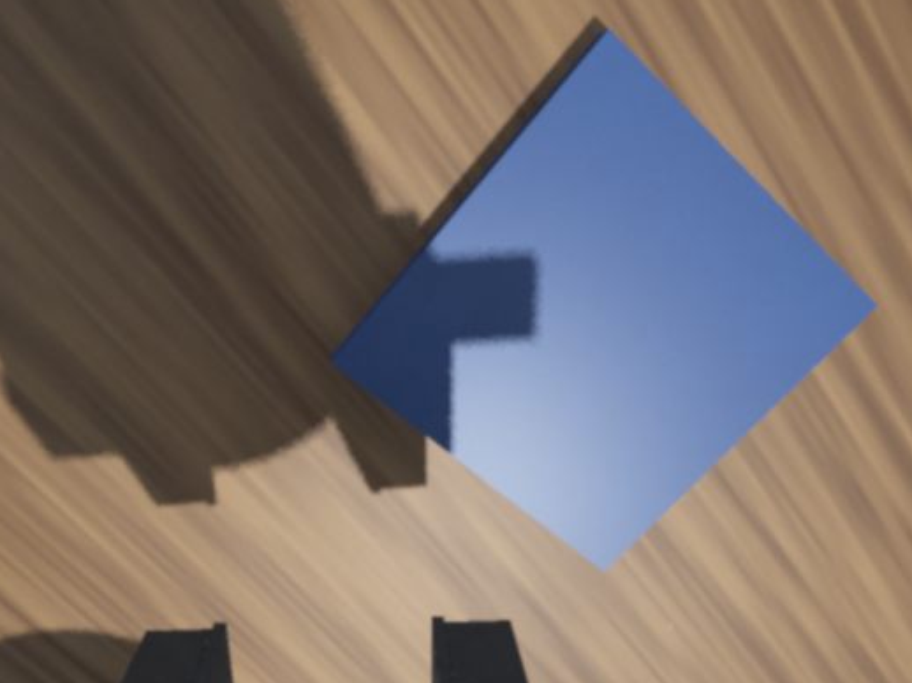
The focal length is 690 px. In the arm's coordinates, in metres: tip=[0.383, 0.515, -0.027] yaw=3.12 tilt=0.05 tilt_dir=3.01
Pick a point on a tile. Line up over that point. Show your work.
Tile: at (603, 310)
Where the gripper would land: (334, 540)
Offset right in the picture: about 0.055 m
Offset up in the picture: about 0.051 m
Picture right, in the arm's axes = (cos(yaw), sin(yaw)) = (cos(3.12), sin(3.12)) = (-1.000, 0.022)
Picture up, in the arm's axes = (-sin(yaw), cos(yaw)) = (-0.022, -1.000)
Move = offset right * picture right + offset up * picture up = 0.055 * (-1.000, 0.022) + 0.051 * (-0.022, -1.000) = (-0.056, -0.050) m
New position = tip + move = (0.383, 0.515) + (-0.056, -0.050) = (0.327, 0.465) m
Length of the move = sqrt((-0.056)^2 + (-0.050)^2) = 0.075 m
Already lined up (within 0.02 m)? 0.075 >= 0.02, so no
